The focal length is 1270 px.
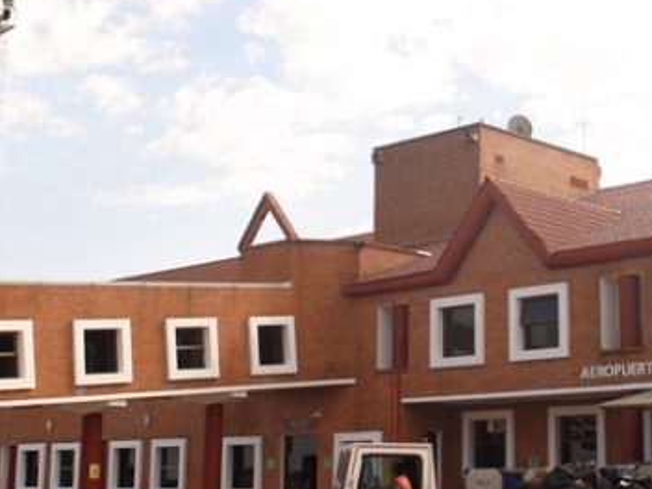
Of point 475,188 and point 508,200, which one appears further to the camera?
point 475,188

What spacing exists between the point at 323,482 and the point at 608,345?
12.2 m

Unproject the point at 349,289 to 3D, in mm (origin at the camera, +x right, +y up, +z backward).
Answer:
(808, -1561, -43709)

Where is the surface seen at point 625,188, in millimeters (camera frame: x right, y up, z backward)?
(10516, 1989, -43932)

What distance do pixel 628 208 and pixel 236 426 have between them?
16843 millimetres

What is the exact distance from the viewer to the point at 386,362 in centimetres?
4269

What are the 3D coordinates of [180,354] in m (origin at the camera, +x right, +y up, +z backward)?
(-4.64, -3.55, -41.43)

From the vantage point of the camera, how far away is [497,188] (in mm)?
39295

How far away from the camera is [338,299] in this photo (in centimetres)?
4387

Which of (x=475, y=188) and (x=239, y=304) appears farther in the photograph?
(x=475, y=188)

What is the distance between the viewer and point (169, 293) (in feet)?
133

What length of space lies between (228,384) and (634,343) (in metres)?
13.6

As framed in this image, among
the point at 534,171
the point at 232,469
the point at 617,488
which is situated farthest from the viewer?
the point at 534,171

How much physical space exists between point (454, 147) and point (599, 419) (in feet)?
71.0

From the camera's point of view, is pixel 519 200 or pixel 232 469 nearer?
pixel 519 200

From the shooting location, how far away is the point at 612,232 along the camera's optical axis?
123 ft

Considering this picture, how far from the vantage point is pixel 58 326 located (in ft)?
126

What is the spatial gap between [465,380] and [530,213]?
5.56 metres

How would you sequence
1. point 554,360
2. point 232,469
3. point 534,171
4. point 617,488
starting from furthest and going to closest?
point 534,171 → point 232,469 → point 554,360 → point 617,488

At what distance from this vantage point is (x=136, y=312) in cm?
3983

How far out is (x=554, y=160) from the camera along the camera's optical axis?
5980cm

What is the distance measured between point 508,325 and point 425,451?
64.6ft

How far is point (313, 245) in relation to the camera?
1728 inches
